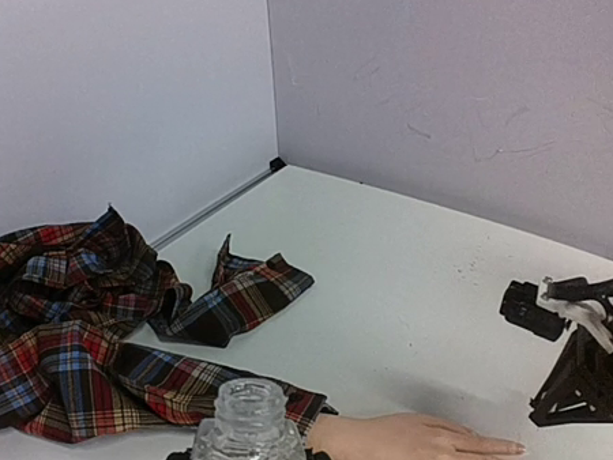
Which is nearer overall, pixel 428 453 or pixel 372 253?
pixel 428 453

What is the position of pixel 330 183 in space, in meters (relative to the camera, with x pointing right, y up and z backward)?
(0.044, 0.087, -0.856)

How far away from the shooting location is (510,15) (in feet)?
1.94

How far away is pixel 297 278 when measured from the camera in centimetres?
60.0

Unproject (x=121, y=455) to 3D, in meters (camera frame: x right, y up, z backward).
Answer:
(-0.175, -0.221, -0.389)

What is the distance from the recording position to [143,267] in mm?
565

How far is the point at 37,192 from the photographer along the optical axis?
1.706 feet

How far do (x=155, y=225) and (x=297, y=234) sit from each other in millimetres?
229

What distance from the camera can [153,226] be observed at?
717 mm

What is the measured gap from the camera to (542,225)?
709mm

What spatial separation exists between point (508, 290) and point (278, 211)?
0.49 metres

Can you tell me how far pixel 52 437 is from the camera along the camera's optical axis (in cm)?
38.6

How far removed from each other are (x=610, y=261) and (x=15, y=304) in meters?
0.84

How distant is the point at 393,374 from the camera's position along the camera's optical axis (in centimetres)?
47.7

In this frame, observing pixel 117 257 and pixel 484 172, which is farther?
pixel 484 172

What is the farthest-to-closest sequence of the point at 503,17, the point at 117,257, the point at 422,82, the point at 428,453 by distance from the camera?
the point at 422,82 → the point at 503,17 → the point at 117,257 → the point at 428,453

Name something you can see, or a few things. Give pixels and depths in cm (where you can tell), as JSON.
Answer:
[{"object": "plaid cloth", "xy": [48, 325], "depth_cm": 43.3}, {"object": "small clear glass bottle", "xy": [248, 453]}]

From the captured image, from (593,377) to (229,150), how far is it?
0.70 metres
